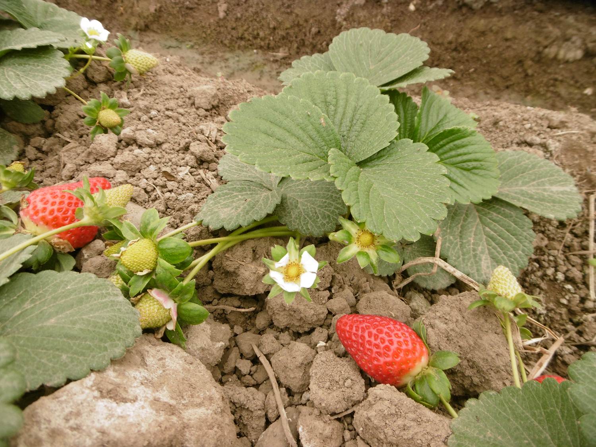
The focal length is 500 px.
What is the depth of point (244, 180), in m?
0.284
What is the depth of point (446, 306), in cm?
24.6
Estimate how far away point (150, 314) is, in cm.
21.7
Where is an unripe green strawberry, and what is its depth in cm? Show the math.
Pixel: (140, 256)
Endpoints: (122, 264), (157, 248)
Span in pixels = √((157 − 122)² + (264 − 248)²) = 38 px
Physical span ≈ 1.7 cm
Depth = focal length × physical span ÷ span in pixels = 500 × 1.7 ÷ 38 = 22.4 cm
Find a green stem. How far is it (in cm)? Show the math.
Pixel: (511, 349)
Endpoints: (505, 313), (518, 387)
Span in pixels = √((518 − 505)² + (387 − 313)²) = 75 px
Physical span ≈ 3.5 cm
Depth = focal length × physical span ÷ span in pixels = 500 × 3.5 ÷ 75 = 23.3 cm
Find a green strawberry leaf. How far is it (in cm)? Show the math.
Pixel: (282, 136)
Endpoints: (226, 123), (340, 146)
Span in pixels = √((340 − 226)² + (146 − 123)²) = 116 px
Physical span ≈ 5.7 cm
Depth = focal length × physical span ÷ span in pixels = 500 × 5.7 ÷ 116 = 24.6 cm
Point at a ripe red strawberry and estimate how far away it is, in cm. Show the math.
Pixel: (383, 348)
Endpoints: (338, 322), (421, 369)
Span in pixels = √((421 − 338)² + (369 − 322)²) = 95 px
Physical span ≈ 4.3 cm
Depth = focal length × physical span ÷ span in pixels = 500 × 4.3 ÷ 95 = 22.6 cm
